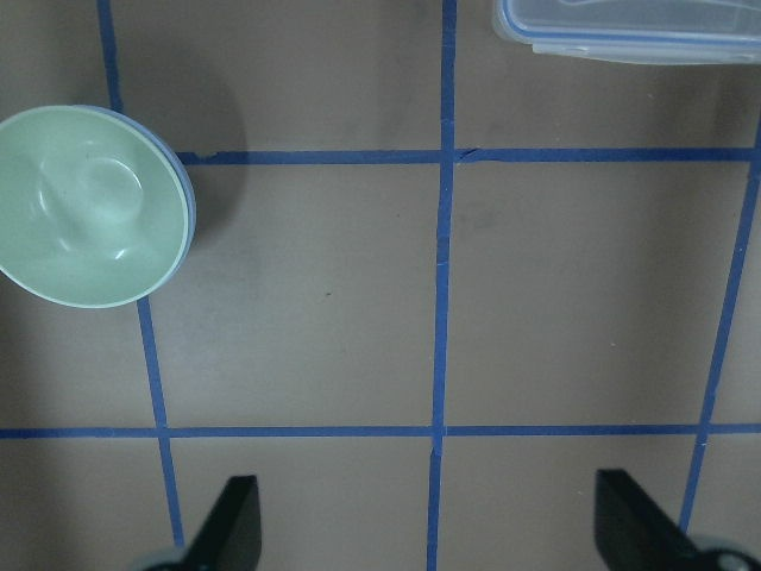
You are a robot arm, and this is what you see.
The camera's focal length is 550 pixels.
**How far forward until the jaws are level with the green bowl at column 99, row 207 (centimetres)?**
Around 27.2 cm to go.

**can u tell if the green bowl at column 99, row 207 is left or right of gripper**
Easy: left.

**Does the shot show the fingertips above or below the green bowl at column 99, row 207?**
The fingertips appear below the green bowl at column 99, row 207 in the shot.

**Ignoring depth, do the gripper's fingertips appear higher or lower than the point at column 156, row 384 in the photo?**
The gripper's fingertips are lower in the photo.

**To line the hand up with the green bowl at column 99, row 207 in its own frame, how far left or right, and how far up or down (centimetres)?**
Move the gripper 22.9 cm left and 8.8 cm up.

